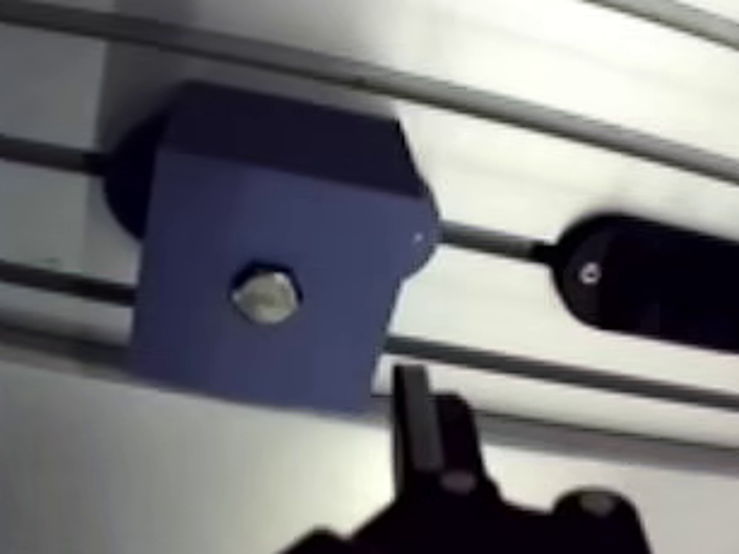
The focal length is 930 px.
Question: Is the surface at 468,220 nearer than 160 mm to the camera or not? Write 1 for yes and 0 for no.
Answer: 0

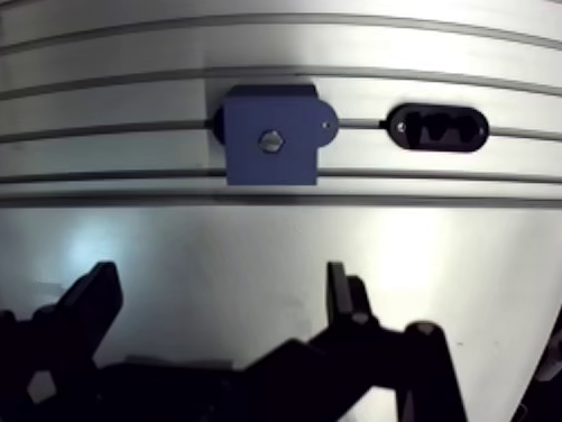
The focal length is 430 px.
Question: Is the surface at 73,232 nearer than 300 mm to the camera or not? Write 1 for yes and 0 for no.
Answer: 0

